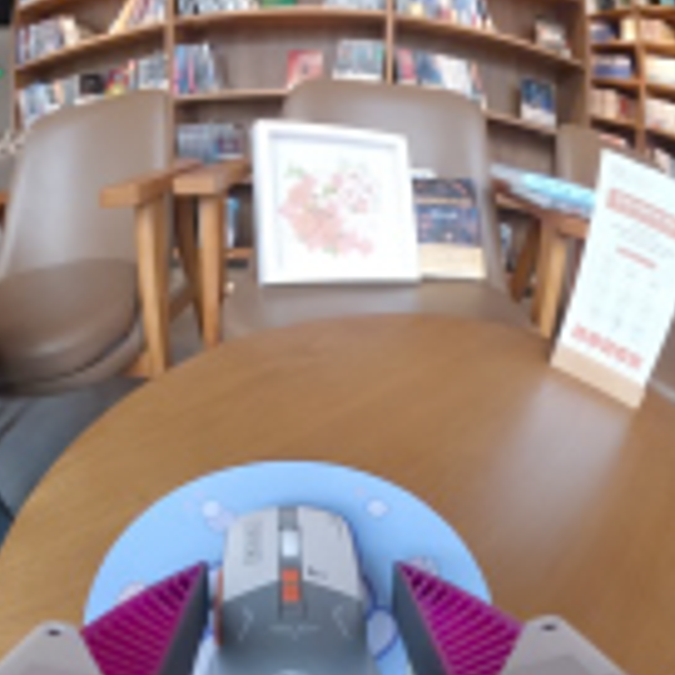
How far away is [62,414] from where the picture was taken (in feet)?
3.36

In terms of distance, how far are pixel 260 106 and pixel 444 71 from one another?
2.706 ft

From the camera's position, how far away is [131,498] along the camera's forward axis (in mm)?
222

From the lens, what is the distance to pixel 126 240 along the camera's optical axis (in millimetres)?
900

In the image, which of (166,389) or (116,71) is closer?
(166,389)

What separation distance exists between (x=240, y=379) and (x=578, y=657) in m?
0.30

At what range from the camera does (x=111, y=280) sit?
2.516 ft

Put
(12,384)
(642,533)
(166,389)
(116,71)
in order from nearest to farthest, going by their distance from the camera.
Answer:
(642,533)
(166,389)
(12,384)
(116,71)

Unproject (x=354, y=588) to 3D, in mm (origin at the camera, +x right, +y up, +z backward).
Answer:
(9, -100, -155)

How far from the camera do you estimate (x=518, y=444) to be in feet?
0.95

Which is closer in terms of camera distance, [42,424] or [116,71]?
[42,424]

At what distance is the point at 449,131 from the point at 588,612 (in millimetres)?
920

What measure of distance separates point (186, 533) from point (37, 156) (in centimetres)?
108.3

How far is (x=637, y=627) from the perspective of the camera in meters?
0.16

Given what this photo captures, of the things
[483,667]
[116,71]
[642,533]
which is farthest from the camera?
[116,71]

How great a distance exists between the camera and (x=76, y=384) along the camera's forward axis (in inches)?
23.49

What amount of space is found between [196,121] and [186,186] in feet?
4.79

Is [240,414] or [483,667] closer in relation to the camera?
[483,667]

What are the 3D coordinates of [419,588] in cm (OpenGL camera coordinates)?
(2.9, -8.2, -12.6)

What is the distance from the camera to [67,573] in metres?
0.17

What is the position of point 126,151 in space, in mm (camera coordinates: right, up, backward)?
(-471, 454, -859)

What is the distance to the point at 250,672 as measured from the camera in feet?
0.38

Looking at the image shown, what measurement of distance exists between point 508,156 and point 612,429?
1.95 metres
